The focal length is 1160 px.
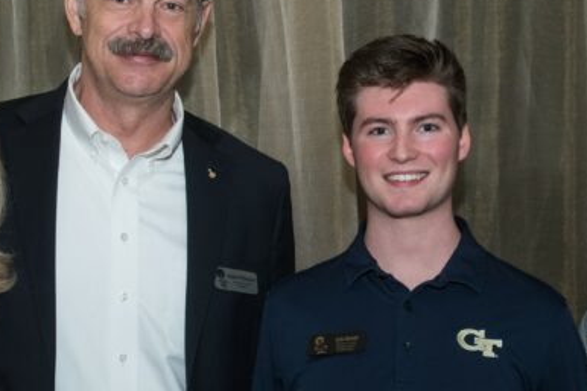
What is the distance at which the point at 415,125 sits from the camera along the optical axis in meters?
2.31

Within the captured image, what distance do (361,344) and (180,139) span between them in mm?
690

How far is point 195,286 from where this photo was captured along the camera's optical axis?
2511mm

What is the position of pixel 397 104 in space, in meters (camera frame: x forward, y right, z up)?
(2.32, 0.21, 0.18)

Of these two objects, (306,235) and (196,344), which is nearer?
(196,344)

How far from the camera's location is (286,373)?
2318mm

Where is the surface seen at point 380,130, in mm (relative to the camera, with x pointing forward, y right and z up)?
(2336, 176, 131)

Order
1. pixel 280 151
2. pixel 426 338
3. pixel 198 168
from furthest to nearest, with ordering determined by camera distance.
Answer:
pixel 280 151, pixel 198 168, pixel 426 338

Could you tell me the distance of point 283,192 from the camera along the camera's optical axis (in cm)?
274

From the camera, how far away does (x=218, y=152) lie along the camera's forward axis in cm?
268

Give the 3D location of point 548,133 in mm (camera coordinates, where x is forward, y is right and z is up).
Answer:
(3280, 719, 176)

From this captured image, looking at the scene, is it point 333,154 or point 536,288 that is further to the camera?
point 333,154

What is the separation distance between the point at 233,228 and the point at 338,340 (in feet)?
1.49

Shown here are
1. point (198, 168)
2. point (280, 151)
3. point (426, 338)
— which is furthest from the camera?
point (280, 151)

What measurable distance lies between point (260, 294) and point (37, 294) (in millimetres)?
515

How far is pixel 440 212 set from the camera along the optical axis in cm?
233

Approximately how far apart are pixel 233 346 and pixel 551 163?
1.20 meters

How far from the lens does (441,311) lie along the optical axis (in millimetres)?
2257

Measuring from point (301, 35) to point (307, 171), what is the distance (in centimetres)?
36

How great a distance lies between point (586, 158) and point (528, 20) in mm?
425

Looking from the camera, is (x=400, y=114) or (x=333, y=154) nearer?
(x=400, y=114)

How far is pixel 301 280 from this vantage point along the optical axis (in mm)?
2410

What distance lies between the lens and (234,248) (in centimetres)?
260
